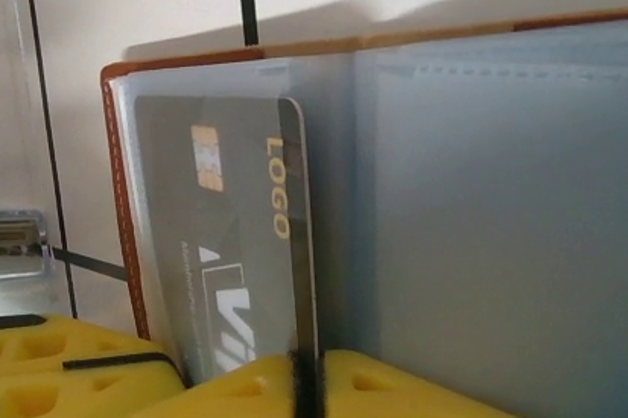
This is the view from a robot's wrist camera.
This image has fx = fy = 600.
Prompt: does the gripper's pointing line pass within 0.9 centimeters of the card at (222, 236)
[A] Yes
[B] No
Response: B

